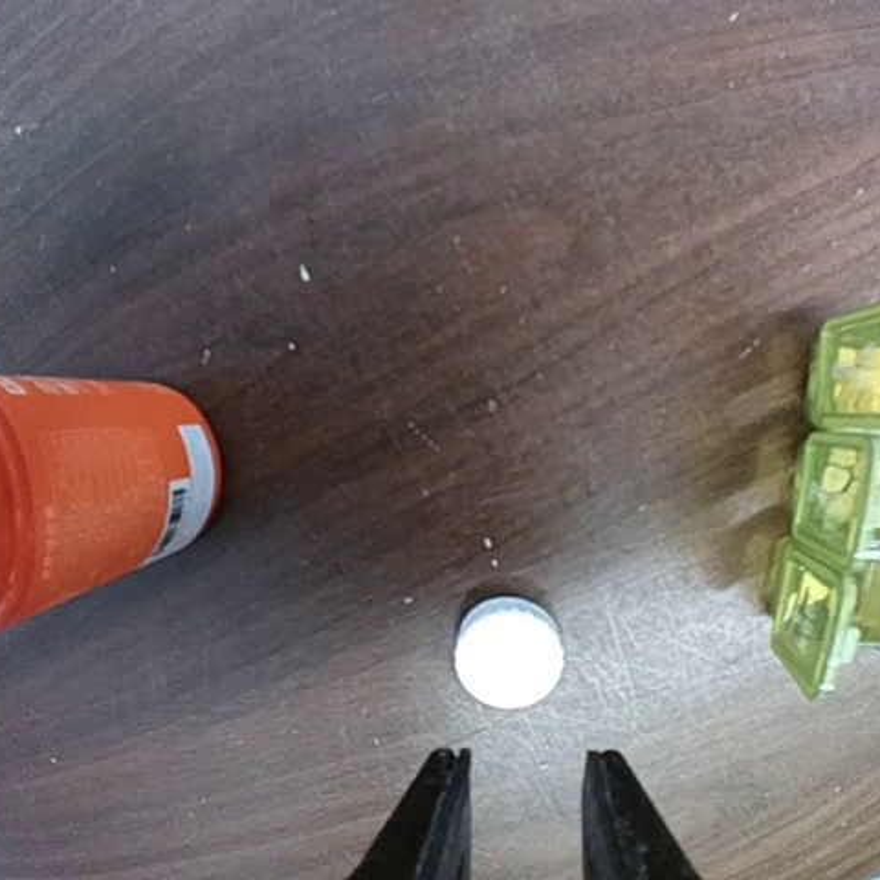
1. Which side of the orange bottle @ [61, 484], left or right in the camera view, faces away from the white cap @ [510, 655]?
left
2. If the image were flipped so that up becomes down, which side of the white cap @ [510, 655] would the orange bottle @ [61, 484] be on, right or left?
left
